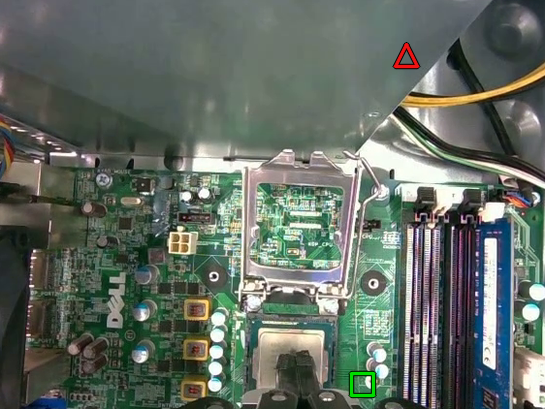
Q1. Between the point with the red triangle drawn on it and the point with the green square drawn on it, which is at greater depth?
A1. point with the green square drawn on it

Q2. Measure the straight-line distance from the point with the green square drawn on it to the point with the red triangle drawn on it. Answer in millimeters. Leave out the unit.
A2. 150

